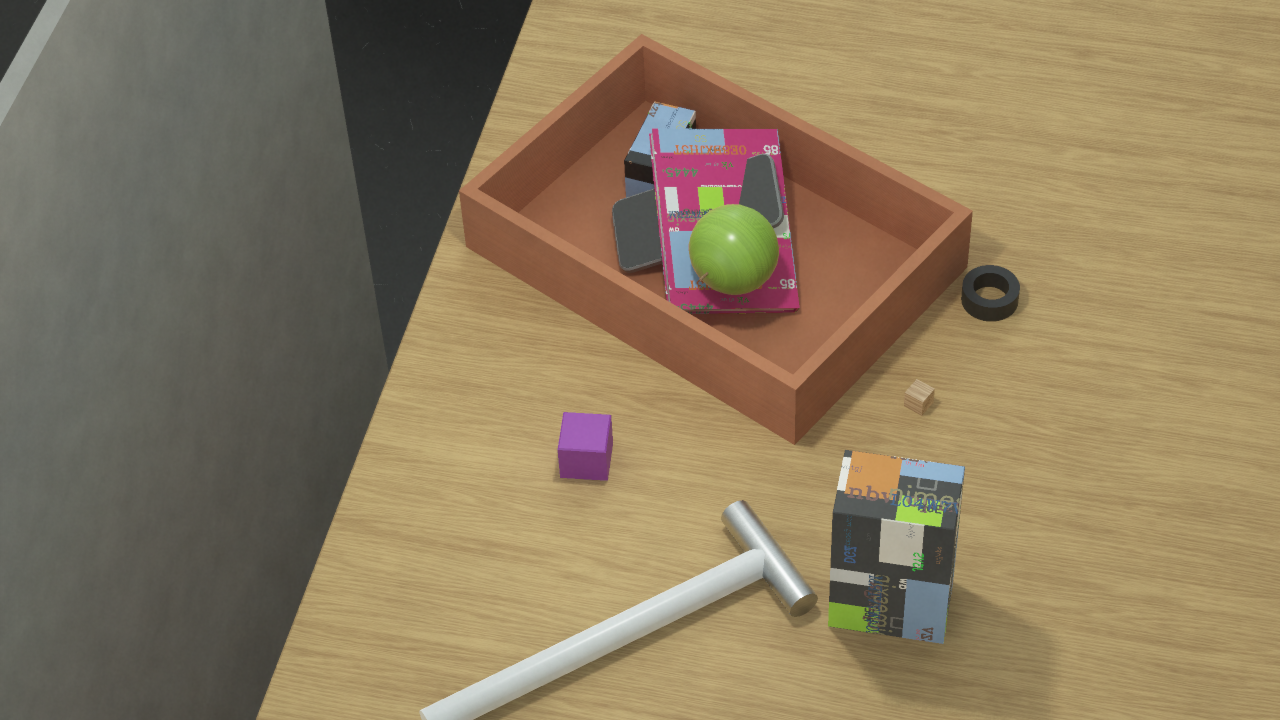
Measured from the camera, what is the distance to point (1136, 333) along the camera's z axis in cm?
225.5

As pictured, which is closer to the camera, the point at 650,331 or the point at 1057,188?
the point at 650,331

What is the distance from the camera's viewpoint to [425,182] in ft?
12.174

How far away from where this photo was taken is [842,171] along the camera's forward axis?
232.5 centimetres

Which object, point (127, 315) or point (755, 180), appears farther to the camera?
point (127, 315)

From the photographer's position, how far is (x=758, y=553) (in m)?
2.084

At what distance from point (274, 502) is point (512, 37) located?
1.141m

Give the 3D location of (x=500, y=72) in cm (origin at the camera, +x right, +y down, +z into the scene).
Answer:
(-21.1, -43.6, 385.5)

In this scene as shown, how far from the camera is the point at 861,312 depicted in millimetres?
2183

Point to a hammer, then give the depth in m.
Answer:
[643, 618], 2.049 m

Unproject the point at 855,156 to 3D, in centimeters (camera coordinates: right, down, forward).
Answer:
(19.5, -18.4, 230.4)

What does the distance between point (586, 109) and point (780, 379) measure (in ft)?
1.271

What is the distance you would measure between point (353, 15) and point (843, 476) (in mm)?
2162

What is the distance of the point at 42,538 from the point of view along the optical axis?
7.675ft

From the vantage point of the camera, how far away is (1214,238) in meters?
2.325

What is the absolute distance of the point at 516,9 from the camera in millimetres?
3945

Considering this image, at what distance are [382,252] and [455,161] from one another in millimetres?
202
